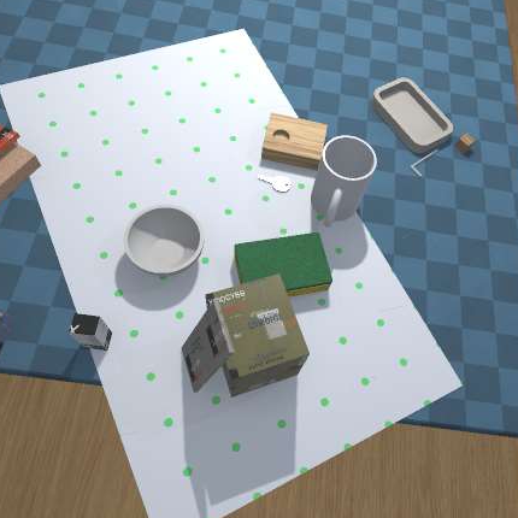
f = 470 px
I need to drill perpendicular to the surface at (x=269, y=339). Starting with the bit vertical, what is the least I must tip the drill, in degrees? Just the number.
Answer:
0
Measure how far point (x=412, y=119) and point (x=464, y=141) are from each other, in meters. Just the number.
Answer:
0.09
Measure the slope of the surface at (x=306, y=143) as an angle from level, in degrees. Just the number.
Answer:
0
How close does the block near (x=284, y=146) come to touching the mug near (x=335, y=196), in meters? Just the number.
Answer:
0.02
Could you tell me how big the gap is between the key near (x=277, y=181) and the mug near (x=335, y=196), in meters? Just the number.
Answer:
0.03
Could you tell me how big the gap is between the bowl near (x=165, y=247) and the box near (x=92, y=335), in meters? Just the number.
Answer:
0.07
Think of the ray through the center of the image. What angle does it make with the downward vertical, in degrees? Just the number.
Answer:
27
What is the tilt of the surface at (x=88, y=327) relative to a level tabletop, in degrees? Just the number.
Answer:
1
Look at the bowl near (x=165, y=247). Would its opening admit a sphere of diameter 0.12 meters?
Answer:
Nope
